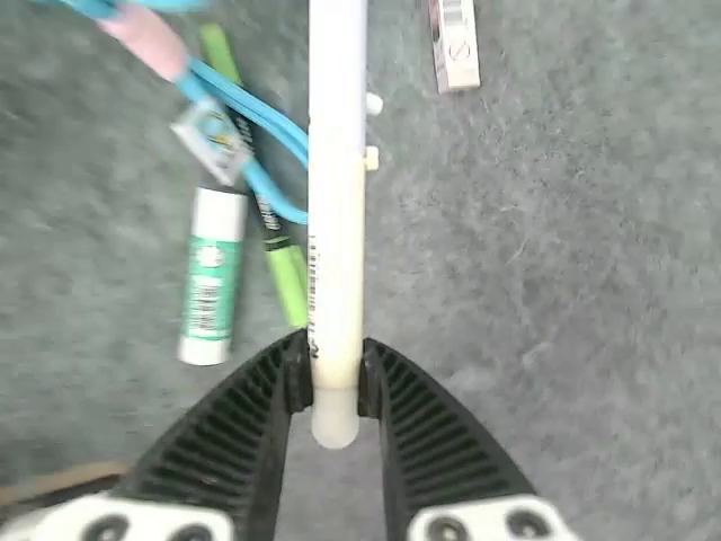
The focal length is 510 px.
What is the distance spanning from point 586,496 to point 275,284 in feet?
0.748

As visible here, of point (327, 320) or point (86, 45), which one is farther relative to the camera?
point (86, 45)

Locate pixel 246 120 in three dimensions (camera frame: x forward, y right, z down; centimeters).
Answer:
(23.2, -5.7, -6.9)

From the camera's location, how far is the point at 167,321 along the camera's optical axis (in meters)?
0.250

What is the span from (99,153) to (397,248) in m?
0.147

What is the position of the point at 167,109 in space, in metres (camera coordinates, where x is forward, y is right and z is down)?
(0.234, -0.093, -0.074)

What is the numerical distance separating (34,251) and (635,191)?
0.309 meters

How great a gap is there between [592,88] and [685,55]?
0.059 meters

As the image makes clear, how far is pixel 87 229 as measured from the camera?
0.237 meters

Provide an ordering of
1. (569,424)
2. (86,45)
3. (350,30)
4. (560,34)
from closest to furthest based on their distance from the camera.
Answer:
(350,30)
(86,45)
(560,34)
(569,424)

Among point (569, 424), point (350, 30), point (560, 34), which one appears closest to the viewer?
point (350, 30)

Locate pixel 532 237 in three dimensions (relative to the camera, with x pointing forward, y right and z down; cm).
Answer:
(27.8, 8.8, -1.8)

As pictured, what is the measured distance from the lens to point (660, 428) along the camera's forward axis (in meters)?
0.312

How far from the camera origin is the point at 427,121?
0.256 metres

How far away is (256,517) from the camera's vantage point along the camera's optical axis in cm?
8.3

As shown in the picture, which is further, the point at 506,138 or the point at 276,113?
the point at 506,138

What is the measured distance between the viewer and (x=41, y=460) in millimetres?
251

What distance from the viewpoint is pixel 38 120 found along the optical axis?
0.740ft

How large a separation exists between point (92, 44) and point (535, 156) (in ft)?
0.716

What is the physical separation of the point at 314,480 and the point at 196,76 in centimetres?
20.9

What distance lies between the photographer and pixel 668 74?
27.7 cm

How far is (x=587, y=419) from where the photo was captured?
0.302 m

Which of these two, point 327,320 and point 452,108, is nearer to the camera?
point 327,320
